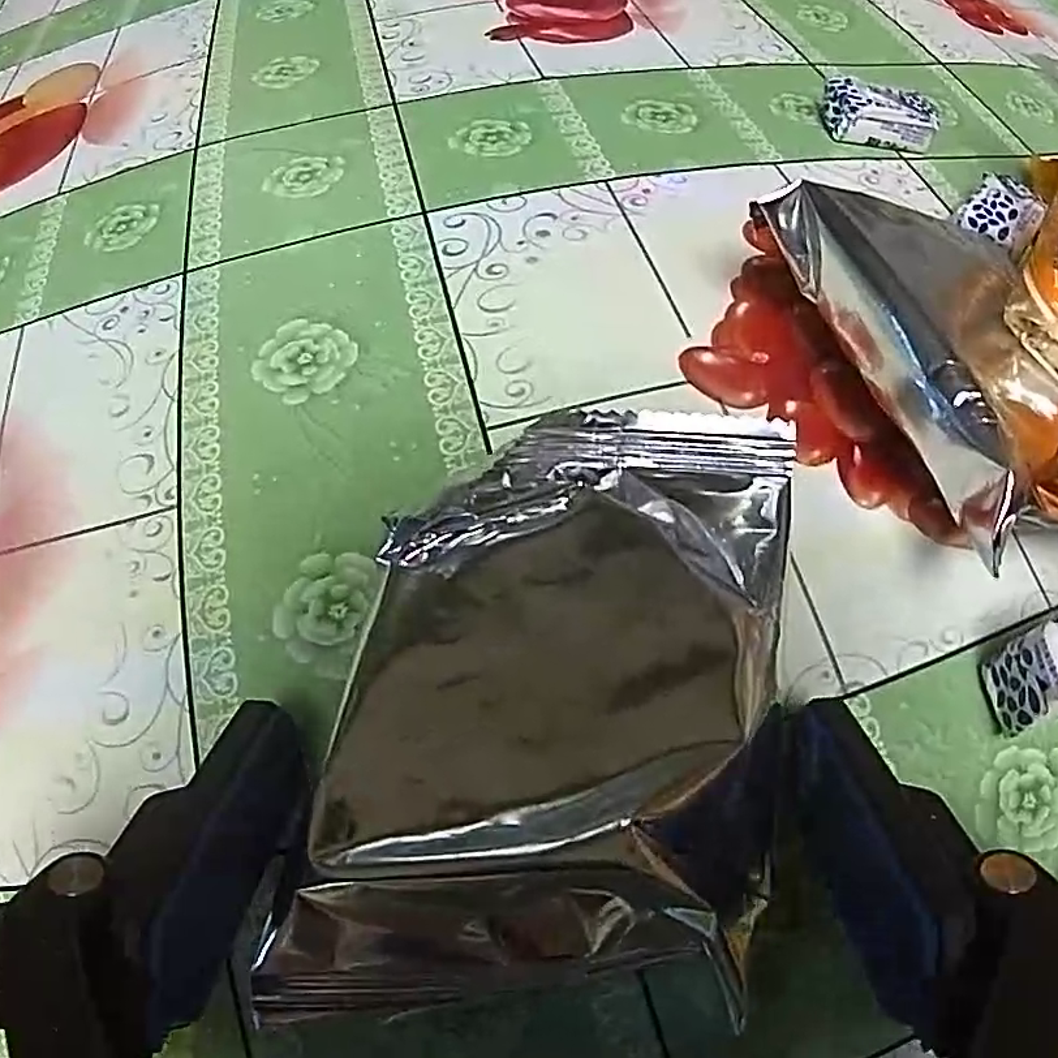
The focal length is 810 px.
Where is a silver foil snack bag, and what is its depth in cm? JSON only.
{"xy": [547, 792], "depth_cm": 9.3}
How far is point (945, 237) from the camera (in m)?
0.148
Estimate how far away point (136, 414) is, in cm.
15.5
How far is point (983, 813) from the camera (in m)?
0.112
